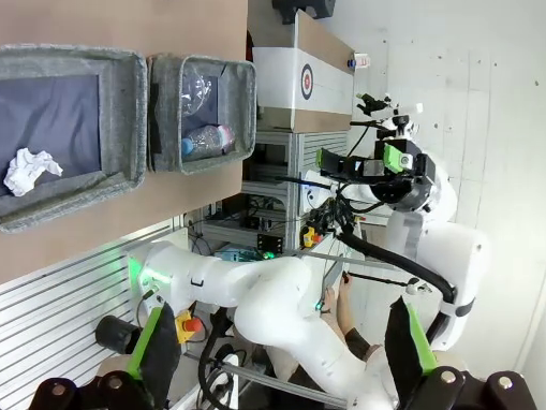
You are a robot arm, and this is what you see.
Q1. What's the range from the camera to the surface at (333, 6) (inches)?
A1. around 117.5 in

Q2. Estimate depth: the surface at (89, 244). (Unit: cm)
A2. around 60.6 cm

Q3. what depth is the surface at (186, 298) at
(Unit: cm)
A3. around 91.1 cm

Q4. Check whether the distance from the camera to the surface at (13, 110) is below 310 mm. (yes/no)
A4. no

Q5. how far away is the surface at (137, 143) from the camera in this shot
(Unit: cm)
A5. around 59.6 cm

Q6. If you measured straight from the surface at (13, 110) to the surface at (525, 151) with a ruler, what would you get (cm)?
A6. around 342.0 cm

